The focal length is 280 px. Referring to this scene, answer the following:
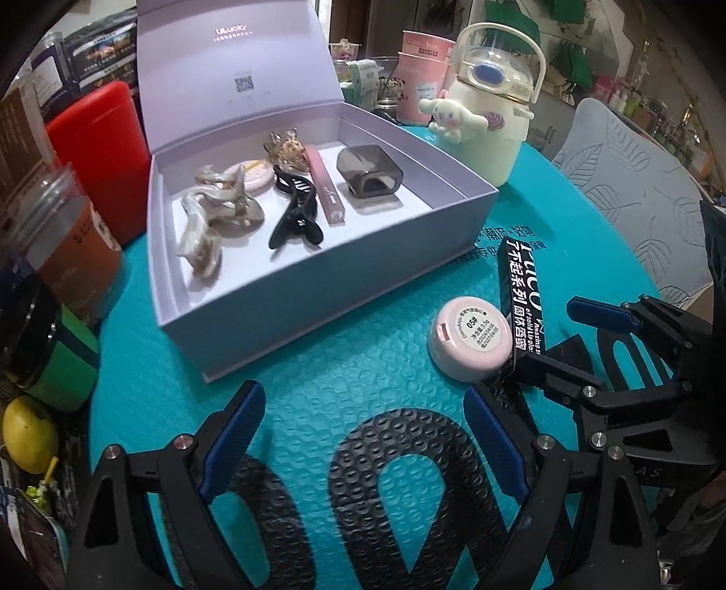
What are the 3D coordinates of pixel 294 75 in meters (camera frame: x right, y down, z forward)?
(-0.074, -0.256, 0.221)

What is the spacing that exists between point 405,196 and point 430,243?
0.097 meters

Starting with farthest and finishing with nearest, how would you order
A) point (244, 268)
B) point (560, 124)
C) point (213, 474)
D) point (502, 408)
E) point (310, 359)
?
point (560, 124)
point (244, 268)
point (310, 359)
point (502, 408)
point (213, 474)

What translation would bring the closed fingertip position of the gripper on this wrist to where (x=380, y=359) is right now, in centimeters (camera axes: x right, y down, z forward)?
(1.1, -0.6, 2.3)

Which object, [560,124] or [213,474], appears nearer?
[213,474]

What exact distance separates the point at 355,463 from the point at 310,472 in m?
0.023

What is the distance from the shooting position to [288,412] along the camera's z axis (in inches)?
5.22

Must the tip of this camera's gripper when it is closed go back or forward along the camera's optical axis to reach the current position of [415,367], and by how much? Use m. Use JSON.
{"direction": "forward", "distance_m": 0.022}

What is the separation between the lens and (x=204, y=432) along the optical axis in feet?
0.240

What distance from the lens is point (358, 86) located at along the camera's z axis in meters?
0.309

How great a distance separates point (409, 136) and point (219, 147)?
0.189m

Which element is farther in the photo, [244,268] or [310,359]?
[244,268]

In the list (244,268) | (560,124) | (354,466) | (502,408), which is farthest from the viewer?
(560,124)

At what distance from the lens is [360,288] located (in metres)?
0.158

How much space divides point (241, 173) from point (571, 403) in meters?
0.251

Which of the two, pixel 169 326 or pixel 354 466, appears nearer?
pixel 169 326

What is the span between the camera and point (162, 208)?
0.552 feet

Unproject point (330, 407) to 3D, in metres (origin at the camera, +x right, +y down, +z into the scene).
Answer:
(-0.016, 0.052, 0.137)

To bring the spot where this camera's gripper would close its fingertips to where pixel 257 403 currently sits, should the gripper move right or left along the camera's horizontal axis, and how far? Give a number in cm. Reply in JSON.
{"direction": "left", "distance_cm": 4.3}

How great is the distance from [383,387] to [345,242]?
7.8cm

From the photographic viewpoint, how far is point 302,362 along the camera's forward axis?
5.86 inches

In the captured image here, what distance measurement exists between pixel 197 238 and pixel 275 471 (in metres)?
0.142

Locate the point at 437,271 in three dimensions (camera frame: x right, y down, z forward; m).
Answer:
(0.055, -0.026, 0.196)

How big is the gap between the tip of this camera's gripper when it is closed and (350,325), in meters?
0.042

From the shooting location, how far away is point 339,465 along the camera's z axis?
120mm

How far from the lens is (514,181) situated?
306mm

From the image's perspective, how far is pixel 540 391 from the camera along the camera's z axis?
147 millimetres
